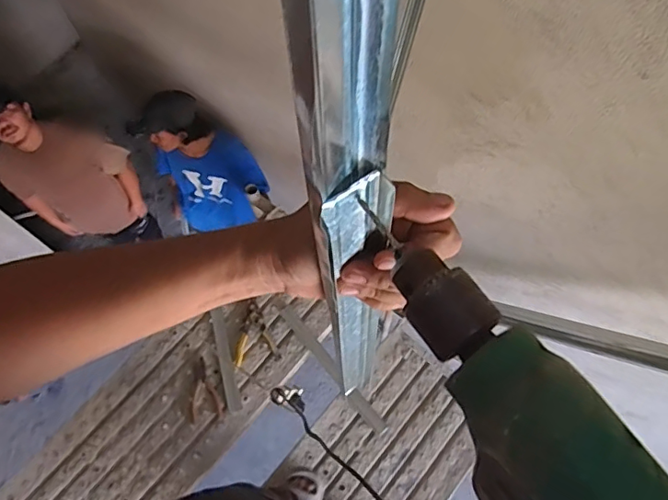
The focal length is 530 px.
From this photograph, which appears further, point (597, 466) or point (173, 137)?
point (173, 137)

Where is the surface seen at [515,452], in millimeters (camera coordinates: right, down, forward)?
(65, 72, 187)

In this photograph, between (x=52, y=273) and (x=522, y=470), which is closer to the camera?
(x=522, y=470)

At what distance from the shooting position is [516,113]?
1.21 m

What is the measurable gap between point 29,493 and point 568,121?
1710mm

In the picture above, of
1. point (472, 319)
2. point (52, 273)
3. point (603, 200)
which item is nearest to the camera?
point (472, 319)

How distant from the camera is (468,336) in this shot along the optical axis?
21.0 cm

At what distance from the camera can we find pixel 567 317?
1.75 m

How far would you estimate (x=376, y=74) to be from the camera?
7.64 inches

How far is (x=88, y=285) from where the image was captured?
34.6 cm

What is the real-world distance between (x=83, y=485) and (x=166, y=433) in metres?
0.26

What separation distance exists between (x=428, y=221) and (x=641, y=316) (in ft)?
4.94

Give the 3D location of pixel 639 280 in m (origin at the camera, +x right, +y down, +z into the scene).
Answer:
(0.841, 0.085, 1.445)

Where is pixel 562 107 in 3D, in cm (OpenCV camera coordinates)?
(48.7, -30.4, 111.8)

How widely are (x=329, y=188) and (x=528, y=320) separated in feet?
5.78

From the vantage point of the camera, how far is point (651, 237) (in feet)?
4.29

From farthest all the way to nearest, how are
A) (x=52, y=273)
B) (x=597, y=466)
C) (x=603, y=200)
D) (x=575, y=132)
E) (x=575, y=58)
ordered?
(x=603, y=200)
(x=575, y=132)
(x=575, y=58)
(x=52, y=273)
(x=597, y=466)

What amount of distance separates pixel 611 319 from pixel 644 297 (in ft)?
0.56

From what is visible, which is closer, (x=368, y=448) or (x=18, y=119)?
(x=368, y=448)

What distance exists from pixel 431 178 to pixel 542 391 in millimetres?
1318

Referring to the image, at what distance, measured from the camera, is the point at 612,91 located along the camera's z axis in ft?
3.35

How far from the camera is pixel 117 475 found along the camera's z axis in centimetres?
145.0

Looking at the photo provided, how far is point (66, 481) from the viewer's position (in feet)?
4.83
